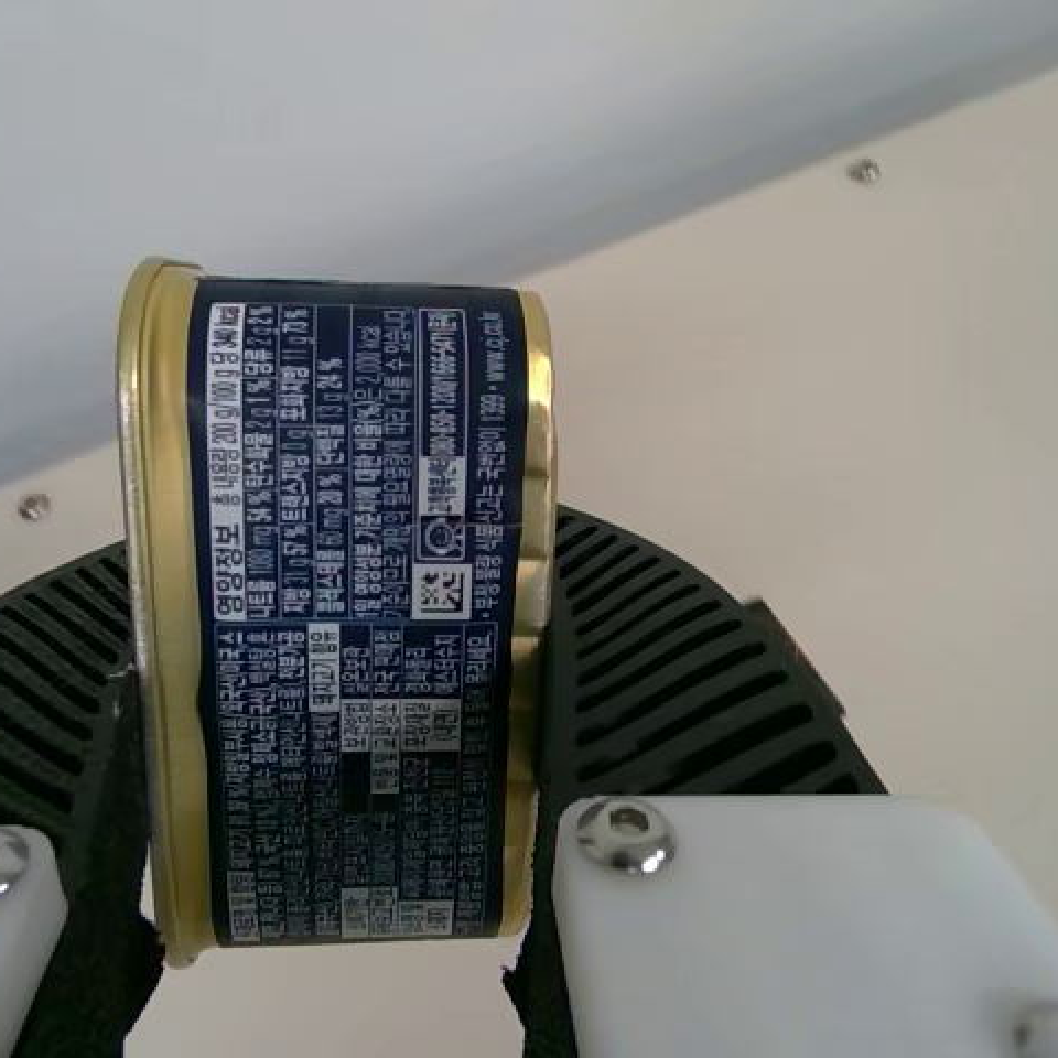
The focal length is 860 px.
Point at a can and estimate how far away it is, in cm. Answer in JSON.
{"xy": [336, 446], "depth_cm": 9.4}
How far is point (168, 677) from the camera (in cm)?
9.8
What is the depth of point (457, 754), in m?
0.104
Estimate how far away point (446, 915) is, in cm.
10.9
